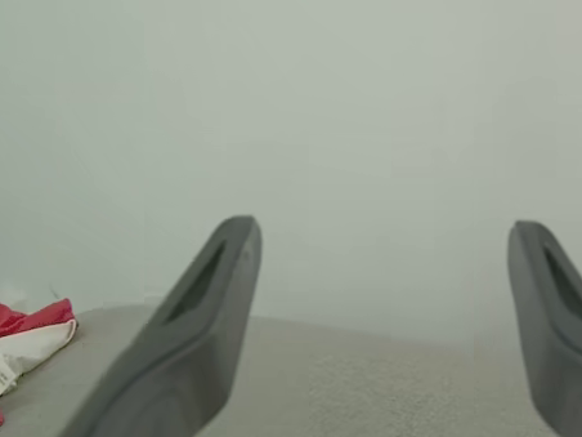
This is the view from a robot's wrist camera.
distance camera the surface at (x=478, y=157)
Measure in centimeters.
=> 63.8cm
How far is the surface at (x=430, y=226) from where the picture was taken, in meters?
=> 0.701m
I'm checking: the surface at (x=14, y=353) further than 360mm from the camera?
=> yes
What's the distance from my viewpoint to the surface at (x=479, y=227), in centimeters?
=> 66.7cm
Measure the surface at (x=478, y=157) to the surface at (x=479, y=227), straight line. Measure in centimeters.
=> 7.9cm
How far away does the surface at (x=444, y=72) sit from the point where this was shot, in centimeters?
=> 62.6cm
